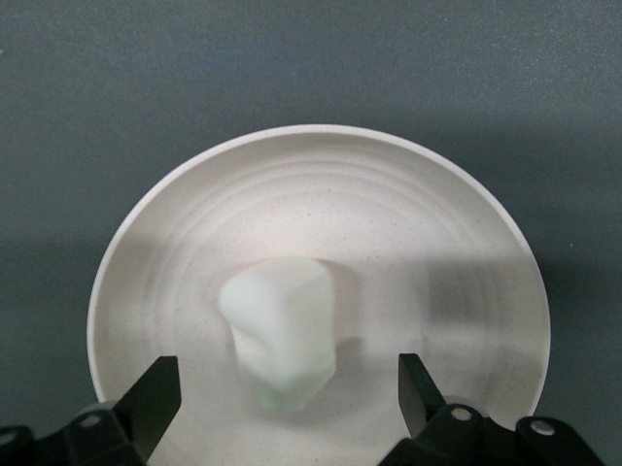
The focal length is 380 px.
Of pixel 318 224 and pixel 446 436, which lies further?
pixel 318 224

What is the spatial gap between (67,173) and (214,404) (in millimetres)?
131

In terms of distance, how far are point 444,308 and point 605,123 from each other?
0.352ft

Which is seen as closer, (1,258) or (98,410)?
(98,410)

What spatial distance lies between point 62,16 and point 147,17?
35 mm

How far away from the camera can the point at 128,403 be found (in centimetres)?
11.7

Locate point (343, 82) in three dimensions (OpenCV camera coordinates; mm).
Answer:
(13, -67, 161)

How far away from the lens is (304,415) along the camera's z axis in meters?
0.192

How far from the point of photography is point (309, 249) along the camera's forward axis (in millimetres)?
174

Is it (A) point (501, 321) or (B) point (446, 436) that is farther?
(A) point (501, 321)

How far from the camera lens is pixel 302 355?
0.185 meters

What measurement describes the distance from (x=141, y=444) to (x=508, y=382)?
0.152 meters

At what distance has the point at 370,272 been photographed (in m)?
0.176

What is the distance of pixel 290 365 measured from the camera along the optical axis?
0.186 meters

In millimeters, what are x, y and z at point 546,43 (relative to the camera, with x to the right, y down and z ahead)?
(98, -81, 157)

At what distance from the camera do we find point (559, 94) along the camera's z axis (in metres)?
0.161

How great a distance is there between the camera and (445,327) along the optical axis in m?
0.180

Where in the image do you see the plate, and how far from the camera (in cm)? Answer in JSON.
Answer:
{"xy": [174, 243], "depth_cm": 16.8}

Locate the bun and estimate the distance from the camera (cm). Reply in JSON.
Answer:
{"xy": [281, 336], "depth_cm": 18.3}
